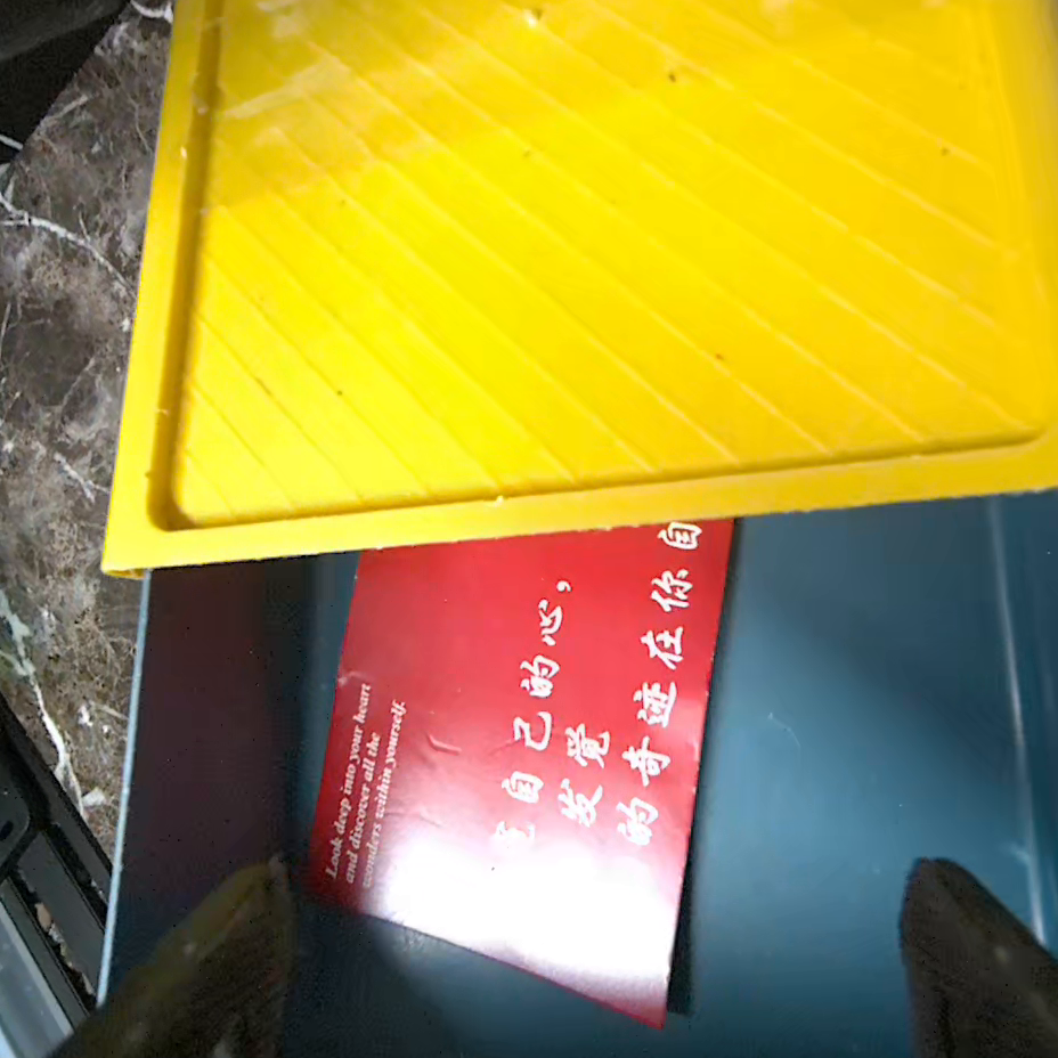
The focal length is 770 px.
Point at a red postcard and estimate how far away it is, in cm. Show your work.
Location: (528, 657)
Edges: (332, 722), (698, 775)
Span in the image = sqrt((698 - 332)^2 + (775 - 722)^2) = 370 px
Actual span: about 9.6 cm
Depth = focal length * actual span / span in the image = 770 * 9.6 / 370 = 20.0 cm
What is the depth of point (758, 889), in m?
0.17
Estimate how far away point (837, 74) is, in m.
0.13
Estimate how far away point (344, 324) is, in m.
0.15
